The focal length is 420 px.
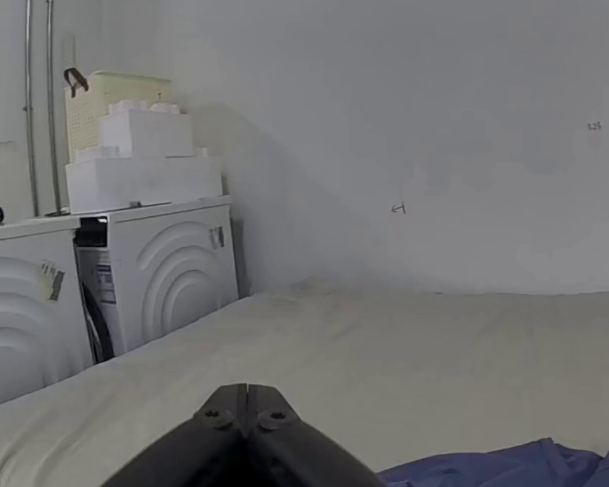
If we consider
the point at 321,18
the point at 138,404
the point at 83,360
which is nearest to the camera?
the point at 138,404

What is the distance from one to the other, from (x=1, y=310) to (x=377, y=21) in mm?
1364

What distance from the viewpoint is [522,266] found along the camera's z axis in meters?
1.18

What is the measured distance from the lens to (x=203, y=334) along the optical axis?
1.02 metres

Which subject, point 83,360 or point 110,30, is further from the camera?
point 110,30

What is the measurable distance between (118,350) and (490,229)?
114.8 cm

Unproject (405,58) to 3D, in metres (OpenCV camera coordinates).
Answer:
(0.336, -0.583, 1.236)

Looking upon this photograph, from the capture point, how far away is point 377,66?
4.217 feet

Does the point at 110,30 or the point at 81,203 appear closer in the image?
the point at 81,203

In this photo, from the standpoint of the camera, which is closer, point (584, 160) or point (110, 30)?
point (584, 160)

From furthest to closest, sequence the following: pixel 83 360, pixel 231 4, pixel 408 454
pixel 231 4 > pixel 83 360 > pixel 408 454

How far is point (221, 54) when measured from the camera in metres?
1.55

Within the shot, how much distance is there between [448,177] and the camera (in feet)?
4.10

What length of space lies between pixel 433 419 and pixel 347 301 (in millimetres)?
655

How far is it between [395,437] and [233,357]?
428mm

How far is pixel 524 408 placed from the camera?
1.817 feet

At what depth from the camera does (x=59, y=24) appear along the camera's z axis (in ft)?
5.42

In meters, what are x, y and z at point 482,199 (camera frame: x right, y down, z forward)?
(0.545, -0.125, 1.212)

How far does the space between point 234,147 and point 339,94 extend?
483mm

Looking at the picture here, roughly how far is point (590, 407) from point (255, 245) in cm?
130.5

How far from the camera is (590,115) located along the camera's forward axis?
101.3 centimetres

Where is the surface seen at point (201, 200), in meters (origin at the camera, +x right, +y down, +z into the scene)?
(-0.344, -0.142, 1.369)

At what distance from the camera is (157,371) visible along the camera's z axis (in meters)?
0.81
